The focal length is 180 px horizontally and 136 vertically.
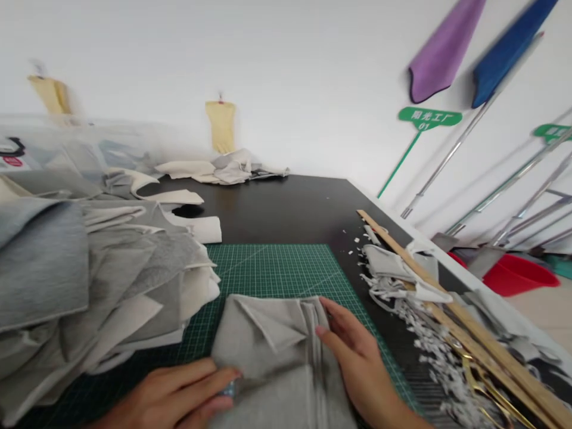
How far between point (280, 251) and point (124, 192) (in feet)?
1.454

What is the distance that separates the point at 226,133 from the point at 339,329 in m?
1.057

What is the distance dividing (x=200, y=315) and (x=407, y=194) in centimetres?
136.2

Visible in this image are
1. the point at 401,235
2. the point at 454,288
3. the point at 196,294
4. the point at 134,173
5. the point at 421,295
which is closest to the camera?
the point at 196,294

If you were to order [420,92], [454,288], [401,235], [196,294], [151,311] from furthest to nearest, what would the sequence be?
[420,92] > [401,235] > [454,288] > [196,294] > [151,311]

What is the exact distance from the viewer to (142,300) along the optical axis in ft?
0.710

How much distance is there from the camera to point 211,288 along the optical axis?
29.3cm

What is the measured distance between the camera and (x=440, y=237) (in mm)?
1346

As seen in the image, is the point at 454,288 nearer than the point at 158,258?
No

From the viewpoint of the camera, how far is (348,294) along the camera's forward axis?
36.1cm

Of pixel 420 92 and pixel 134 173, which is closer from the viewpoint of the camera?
pixel 134 173

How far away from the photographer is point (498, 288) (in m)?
1.570

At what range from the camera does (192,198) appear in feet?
1.930

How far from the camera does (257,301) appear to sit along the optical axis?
0.299 meters

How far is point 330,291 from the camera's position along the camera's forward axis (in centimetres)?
36.3

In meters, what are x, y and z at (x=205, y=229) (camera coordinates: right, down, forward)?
(-0.212, 0.053, 0.470)

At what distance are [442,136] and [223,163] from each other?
1177 millimetres

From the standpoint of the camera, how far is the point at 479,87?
787 millimetres

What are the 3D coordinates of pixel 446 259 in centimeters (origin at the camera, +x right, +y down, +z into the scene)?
(42.0, 15.8, 50.5)

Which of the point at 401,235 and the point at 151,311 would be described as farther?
the point at 401,235

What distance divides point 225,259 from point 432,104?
47.55 inches

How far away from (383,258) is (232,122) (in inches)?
38.00

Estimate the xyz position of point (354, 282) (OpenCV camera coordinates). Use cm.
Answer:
(14.2, 18.9, 39.4)
